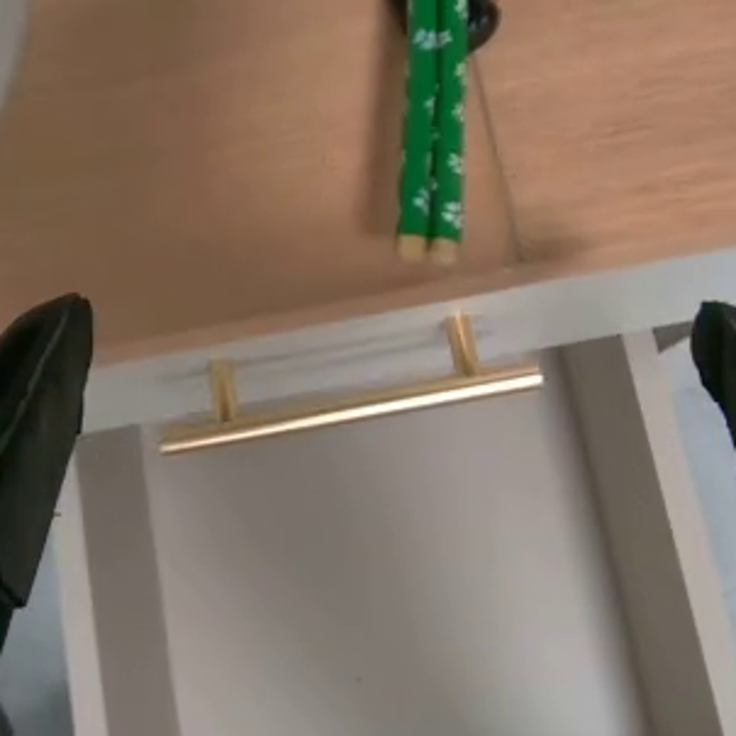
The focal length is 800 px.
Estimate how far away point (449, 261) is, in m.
0.198
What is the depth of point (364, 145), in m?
0.206
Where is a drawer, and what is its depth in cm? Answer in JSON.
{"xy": [405, 588], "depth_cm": 56.8}
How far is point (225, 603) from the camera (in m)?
0.568
